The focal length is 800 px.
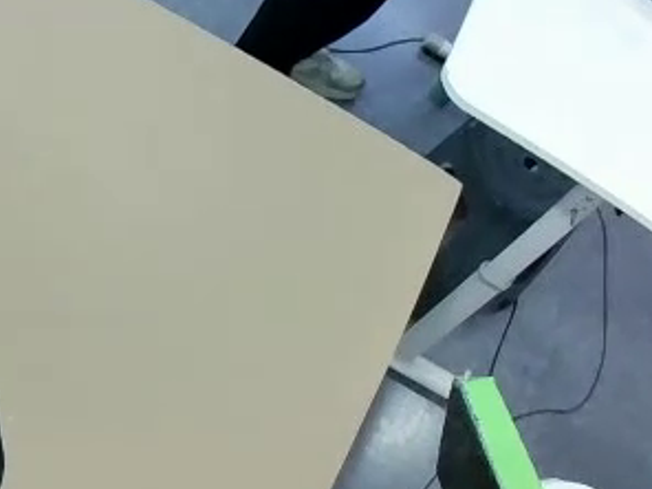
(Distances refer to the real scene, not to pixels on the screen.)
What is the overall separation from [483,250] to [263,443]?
40.59 inches

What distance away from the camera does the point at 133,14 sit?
87.5 cm

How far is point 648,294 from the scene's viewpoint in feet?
7.34

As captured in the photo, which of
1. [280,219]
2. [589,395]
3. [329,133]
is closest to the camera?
[280,219]

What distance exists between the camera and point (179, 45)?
87.8cm

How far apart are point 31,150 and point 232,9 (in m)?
1.50

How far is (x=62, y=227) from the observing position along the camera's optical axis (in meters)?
0.73

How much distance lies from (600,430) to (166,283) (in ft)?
5.09

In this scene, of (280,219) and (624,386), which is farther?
(624,386)

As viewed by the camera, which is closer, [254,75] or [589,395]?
[254,75]

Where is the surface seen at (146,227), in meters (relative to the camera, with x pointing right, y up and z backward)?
(-0.172, 0.015, -0.758)

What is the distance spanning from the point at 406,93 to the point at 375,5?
72.0cm

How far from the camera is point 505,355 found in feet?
6.43

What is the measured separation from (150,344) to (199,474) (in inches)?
4.96

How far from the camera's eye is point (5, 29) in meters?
0.80

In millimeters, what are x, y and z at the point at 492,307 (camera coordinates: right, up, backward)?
(427, -162, -2018)

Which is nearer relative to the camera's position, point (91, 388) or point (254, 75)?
point (91, 388)

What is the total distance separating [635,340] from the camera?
213.4 centimetres

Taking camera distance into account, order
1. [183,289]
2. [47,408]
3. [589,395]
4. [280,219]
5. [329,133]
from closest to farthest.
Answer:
[47,408] → [183,289] → [280,219] → [329,133] → [589,395]

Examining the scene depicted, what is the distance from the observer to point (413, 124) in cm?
216.4

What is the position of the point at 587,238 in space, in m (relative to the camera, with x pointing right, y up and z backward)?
(0.763, 0.007, -2.254)

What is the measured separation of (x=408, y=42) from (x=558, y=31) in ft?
3.96

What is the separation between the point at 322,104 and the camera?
907mm
